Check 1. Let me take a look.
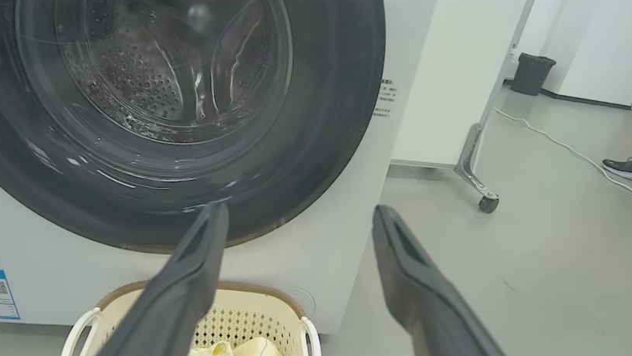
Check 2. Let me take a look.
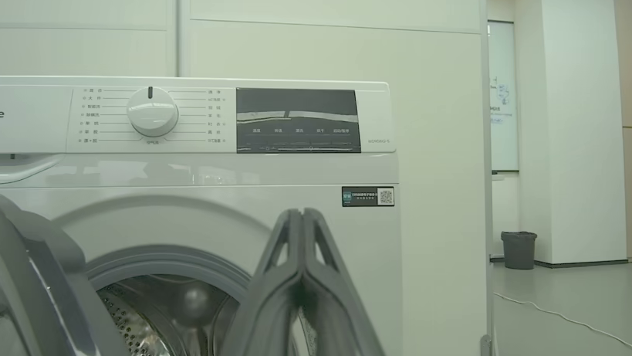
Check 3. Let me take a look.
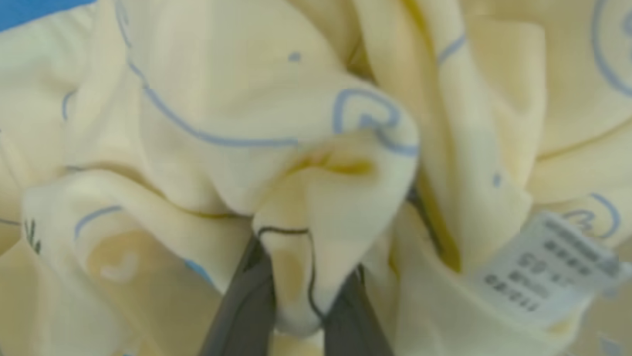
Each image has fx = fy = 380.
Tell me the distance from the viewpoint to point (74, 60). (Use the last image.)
0.131 m
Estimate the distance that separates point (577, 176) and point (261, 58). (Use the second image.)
3.269 m
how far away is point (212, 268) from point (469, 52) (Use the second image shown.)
1.083 m
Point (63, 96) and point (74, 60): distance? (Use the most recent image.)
0.014 m
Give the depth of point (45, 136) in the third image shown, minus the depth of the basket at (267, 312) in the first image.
-0.436 m
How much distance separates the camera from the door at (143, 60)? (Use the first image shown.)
0.440 m
